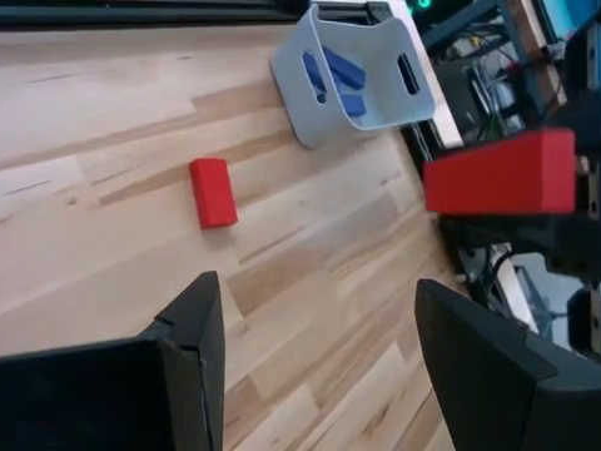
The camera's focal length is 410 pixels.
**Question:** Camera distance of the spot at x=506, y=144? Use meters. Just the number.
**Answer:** 0.180

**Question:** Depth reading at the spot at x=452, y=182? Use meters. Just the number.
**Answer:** 0.224

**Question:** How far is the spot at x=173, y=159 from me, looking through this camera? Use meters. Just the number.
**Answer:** 0.356

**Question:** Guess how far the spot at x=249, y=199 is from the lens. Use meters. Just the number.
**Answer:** 0.399

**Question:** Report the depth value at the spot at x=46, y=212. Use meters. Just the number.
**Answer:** 0.287

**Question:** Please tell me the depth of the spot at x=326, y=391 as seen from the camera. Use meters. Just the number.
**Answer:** 0.404

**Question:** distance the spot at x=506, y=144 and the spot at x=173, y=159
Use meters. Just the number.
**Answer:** 0.270

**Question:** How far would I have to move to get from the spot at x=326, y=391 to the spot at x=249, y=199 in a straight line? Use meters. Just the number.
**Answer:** 0.206

